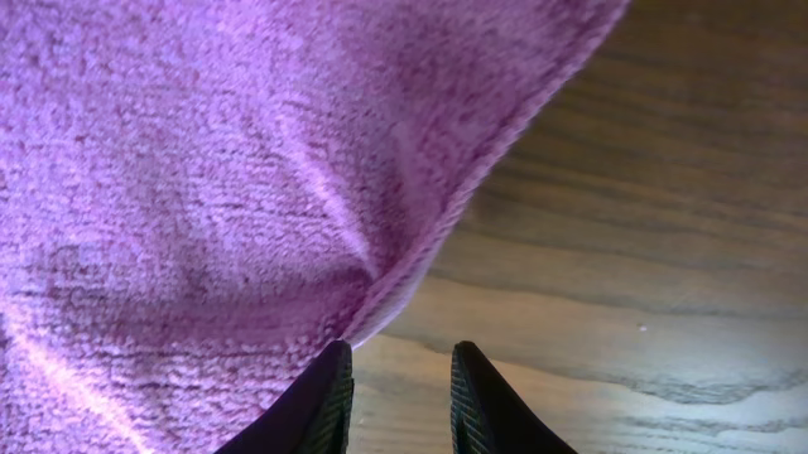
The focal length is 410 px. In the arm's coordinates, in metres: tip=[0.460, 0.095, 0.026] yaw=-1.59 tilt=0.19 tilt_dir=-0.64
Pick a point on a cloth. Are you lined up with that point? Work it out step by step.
Cloth: pixel (254, 143)
Spot straight below the gripper: (388, 312)
Offset right in the picture ≈ -0.036 m
Offset up in the picture ≈ 0.050 m
Picture right, in the arm's axes = (cos(yaw), sin(yaw)) = (cos(-1.59), sin(-1.59)) = (-0.019, -1.000)
Picture up, in the arm's axes = (-sin(yaw), cos(yaw)) = (1.000, -0.019)
Move = offset right × picture right + offset up × picture up = -0.036 × (-0.019, -1.000) + 0.050 × (1.000, -0.019) = (0.051, 0.035) m
Goal = tip + move = (0.460, 0.095) + (0.051, 0.035) = (0.511, 0.130) m
Length of the move = √(0.051² + 0.035²) = 0.062 m
Lined up (within 0.02 m)? 0.062 ≥ 0.02, so no
